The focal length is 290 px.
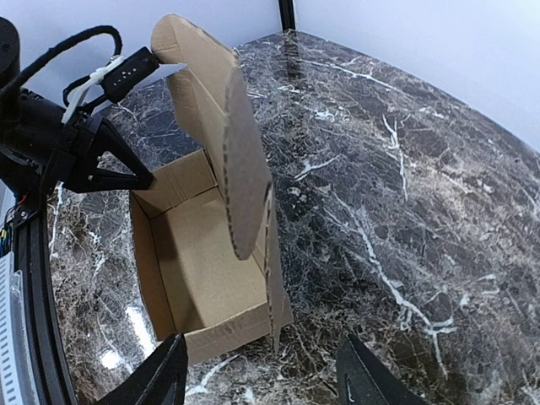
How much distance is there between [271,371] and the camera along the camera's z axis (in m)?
0.22

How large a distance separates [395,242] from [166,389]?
263 mm

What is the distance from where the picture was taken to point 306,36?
0.66 m

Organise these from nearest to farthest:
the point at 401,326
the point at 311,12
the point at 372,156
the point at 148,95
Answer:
the point at 401,326 < the point at 372,156 < the point at 148,95 < the point at 311,12

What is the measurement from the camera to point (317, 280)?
0.27m

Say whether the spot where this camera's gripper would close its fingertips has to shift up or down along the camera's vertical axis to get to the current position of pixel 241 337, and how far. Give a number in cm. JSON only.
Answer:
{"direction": "down", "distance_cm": 4.3}

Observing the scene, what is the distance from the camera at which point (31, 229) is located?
0.37 m

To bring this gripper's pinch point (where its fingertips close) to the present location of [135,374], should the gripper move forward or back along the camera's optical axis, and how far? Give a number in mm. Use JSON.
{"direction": "back", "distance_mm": 28}

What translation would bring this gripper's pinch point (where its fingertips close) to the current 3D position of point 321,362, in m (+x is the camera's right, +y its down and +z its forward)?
(0.051, 0.083, 0.123)

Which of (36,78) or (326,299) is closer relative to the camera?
(326,299)

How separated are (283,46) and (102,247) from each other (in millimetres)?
590

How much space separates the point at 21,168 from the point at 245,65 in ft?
1.64

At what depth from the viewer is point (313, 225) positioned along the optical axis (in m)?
0.30

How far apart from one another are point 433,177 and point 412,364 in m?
0.23

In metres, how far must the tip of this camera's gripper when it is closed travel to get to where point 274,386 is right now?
0.15

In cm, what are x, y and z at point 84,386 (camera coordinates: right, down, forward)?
(-18.2, 18.8, 21.7)

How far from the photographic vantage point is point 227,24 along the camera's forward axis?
67.3 cm

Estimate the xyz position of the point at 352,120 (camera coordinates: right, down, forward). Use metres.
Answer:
(0.136, -0.125, 0.409)

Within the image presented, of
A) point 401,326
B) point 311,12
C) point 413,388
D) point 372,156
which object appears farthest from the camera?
point 311,12

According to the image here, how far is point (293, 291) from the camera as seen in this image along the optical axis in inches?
10.27

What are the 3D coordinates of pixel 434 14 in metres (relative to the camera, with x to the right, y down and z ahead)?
(0.318, -0.346, 0.386)

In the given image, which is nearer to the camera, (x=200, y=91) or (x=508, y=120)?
(x=200, y=91)

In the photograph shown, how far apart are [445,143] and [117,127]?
574mm

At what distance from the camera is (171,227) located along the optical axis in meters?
0.30

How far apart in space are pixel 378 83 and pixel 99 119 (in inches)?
18.05

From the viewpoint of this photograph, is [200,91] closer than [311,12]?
Yes

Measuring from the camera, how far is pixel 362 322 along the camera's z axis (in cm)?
23.2
